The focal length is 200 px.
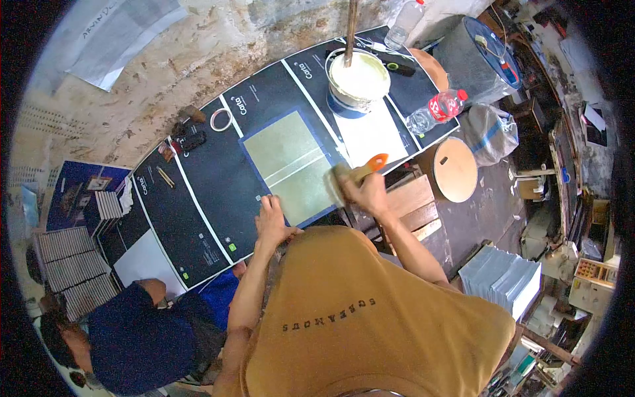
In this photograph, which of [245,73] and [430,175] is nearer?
[245,73]

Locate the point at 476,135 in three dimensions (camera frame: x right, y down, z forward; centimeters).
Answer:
(116.6, -45.2, 108.7)

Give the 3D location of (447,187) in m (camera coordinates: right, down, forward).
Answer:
(0.760, -0.058, 1.005)

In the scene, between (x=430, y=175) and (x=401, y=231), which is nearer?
(x=401, y=231)

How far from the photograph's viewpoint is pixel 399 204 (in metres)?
0.879

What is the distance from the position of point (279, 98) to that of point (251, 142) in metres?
0.260

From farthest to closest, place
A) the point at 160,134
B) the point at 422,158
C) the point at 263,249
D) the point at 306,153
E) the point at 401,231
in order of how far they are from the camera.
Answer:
the point at 422,158, the point at 160,134, the point at 306,153, the point at 263,249, the point at 401,231

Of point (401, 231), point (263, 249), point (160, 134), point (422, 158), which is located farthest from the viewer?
point (422, 158)

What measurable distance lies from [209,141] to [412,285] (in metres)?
0.807

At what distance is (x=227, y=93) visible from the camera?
2.306 ft

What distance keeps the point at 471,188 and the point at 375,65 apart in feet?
3.252

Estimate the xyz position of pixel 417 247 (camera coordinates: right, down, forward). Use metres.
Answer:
(0.217, 0.109, 0.393)

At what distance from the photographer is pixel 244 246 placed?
2.327ft

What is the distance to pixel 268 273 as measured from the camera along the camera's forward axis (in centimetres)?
44.5

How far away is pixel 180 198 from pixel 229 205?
0.245 meters

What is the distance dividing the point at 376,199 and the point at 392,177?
553 mm

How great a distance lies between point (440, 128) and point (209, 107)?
38.74 inches

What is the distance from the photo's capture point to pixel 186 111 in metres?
0.656

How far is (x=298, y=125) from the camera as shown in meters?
0.575

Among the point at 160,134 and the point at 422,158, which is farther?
the point at 422,158

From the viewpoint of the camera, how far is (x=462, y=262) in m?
1.805

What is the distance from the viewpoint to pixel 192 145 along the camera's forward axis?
694 mm

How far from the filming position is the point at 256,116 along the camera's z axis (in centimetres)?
70.4
